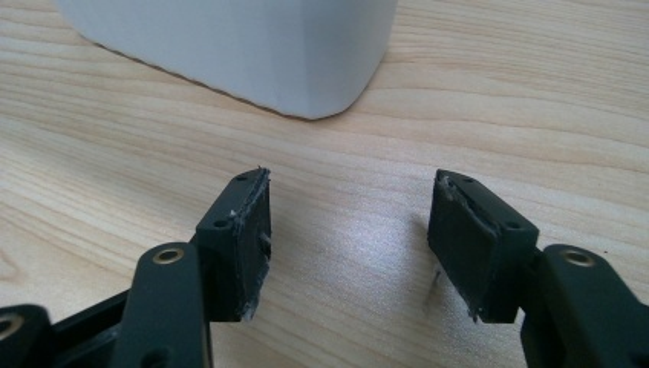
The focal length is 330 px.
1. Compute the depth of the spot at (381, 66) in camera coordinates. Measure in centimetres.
14.8 cm
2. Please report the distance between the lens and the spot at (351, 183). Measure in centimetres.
11.9 cm
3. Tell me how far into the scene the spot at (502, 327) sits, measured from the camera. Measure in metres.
0.096 m
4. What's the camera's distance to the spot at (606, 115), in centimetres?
13.6 cm
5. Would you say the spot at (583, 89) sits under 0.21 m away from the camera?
yep
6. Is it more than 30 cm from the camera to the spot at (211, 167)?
nope
